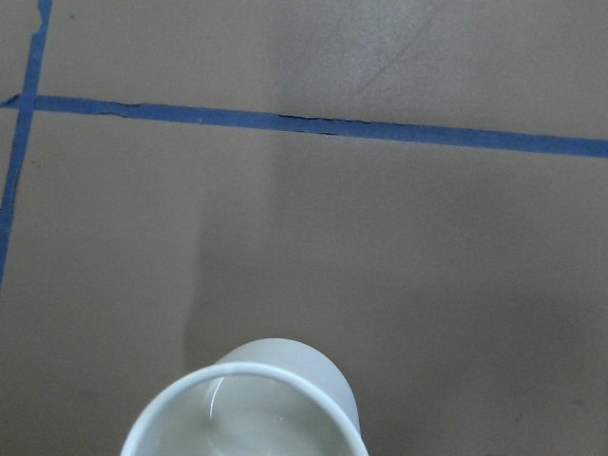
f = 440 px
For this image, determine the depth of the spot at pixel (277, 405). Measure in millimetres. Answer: 243
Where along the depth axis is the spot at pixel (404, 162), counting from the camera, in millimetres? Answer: 248
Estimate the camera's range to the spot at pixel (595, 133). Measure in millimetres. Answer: 241
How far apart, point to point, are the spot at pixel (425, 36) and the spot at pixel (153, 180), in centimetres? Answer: 17.9
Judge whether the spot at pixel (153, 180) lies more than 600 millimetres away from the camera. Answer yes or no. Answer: No.
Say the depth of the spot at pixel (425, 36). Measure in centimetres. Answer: 25.3
